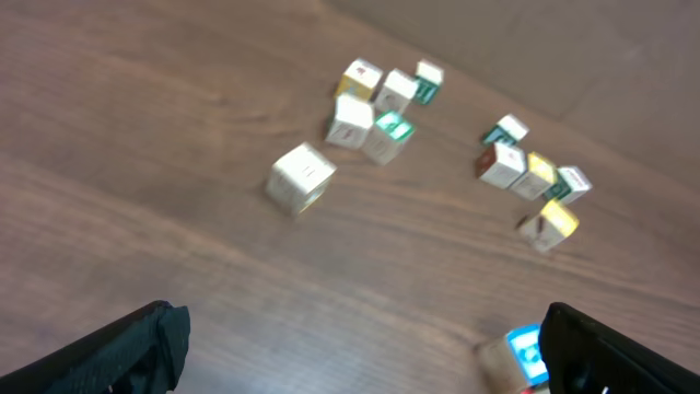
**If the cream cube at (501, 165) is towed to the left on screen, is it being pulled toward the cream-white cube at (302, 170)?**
Yes

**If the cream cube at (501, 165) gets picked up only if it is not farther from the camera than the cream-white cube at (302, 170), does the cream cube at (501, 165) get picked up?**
No

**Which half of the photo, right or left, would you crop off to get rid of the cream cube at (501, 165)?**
Right

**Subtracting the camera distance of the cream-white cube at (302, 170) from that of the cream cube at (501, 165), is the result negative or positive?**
Positive

